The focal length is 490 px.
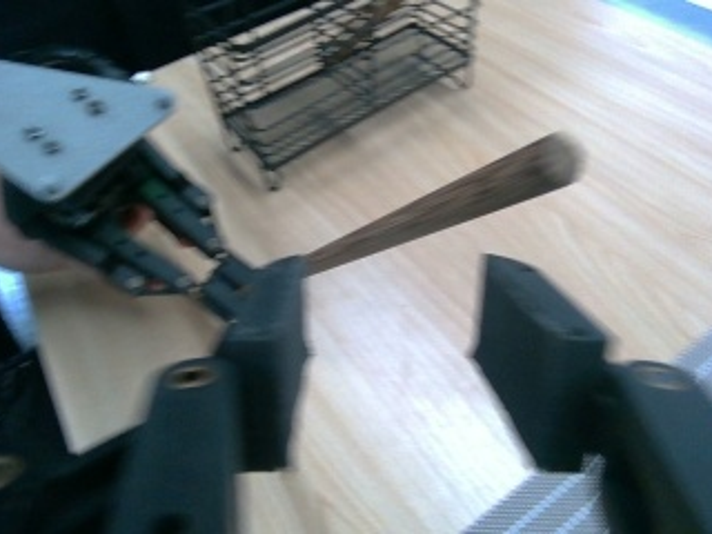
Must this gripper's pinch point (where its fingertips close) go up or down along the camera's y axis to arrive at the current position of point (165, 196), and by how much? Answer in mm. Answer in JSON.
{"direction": "up", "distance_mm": 42}

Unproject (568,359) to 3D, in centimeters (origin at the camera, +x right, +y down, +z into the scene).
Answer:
(3.2, 1.4, 7.4)

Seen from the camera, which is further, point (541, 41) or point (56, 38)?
point (56, 38)

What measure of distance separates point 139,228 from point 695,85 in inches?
17.89

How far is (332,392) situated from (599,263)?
0.619ft

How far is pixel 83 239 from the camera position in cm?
22.6

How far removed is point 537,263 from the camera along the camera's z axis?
31.5cm

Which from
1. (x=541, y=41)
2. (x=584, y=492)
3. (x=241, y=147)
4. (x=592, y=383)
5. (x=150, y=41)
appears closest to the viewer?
(x=592, y=383)

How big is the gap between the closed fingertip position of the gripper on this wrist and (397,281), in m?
0.204

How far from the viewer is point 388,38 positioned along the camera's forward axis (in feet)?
1.585

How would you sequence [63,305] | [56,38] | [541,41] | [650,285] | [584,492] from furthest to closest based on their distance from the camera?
1. [56,38]
2. [541,41]
3. [63,305]
4. [650,285]
5. [584,492]

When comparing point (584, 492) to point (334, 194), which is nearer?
point (584, 492)

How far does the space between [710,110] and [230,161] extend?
15.55 inches

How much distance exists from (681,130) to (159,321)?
416mm

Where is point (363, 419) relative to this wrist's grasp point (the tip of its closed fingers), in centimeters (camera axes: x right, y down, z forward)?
(-0.3, 7.6, 15.1)

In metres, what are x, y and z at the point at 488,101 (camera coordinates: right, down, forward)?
(0.115, -0.144, 0.420)

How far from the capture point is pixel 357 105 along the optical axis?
426mm

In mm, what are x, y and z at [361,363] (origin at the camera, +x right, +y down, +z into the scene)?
(3, 56, 283)

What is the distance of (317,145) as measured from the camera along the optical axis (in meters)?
0.366

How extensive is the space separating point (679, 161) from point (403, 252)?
0.222 metres

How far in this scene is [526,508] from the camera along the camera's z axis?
231mm

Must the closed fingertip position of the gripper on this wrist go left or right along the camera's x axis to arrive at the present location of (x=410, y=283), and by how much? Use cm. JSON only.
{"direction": "right", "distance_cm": 2.7}

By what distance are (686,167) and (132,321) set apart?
406mm

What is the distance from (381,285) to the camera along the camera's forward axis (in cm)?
31.4

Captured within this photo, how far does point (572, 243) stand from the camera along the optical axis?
322 millimetres

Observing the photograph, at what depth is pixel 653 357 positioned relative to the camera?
27.1 centimetres

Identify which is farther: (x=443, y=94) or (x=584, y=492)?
(x=443, y=94)
